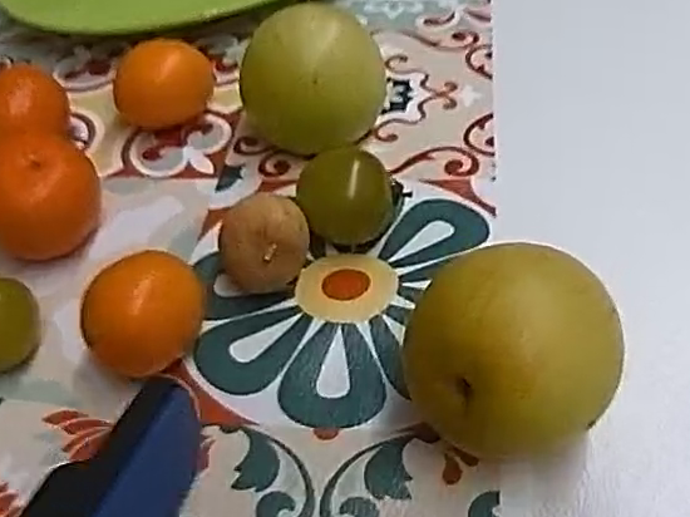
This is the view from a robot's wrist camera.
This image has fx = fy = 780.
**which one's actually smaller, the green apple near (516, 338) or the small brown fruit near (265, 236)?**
the small brown fruit

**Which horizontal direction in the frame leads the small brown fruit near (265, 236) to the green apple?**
right

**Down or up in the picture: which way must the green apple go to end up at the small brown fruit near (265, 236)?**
up

